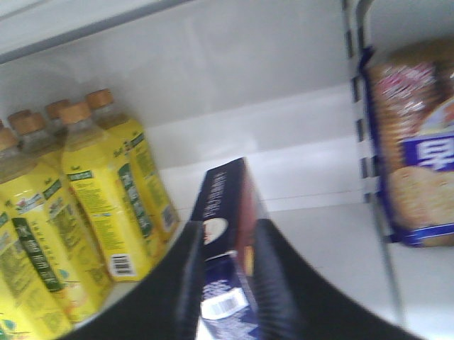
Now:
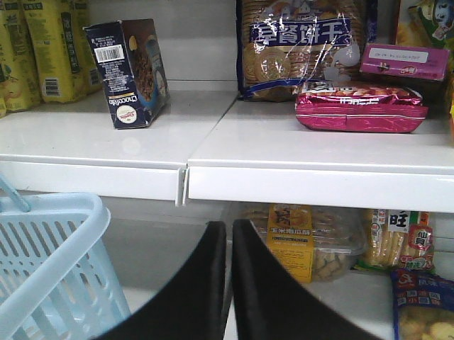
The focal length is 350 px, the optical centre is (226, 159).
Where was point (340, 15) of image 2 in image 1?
out of view
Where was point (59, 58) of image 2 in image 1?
[126, 229]
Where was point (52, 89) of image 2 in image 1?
[124, 268]
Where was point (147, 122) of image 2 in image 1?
out of view
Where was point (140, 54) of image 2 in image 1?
[258, 259]
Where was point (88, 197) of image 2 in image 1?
out of view
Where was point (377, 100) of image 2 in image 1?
out of view
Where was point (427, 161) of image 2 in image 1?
out of view
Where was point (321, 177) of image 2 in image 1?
out of view
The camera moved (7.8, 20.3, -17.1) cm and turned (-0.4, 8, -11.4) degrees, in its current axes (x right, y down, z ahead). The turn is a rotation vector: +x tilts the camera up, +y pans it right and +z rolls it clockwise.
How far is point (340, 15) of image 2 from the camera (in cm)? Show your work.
In image 1: out of view, so can't triangulate
Estimated depth ≈ 47.8 cm
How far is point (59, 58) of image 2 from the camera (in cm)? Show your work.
In image 1: (126, 229)
Lens distortion: small
With the camera's turn undone = (126, 229) rotated by (0.4, -8, 11.4) degrees = (58, 203)
Parallax in y = 203 − 58 = 145 px
Pixels from centre = 203 − 159 = 44 px
Depth = (focal length × move down − pixels from centre × move ahead) / parallax = (350 × 20.3 − 44 × (-17.1)) / 145 = (7105 − (-752.4)) / 145 = 7857.4 / 145 = 54.2 cm
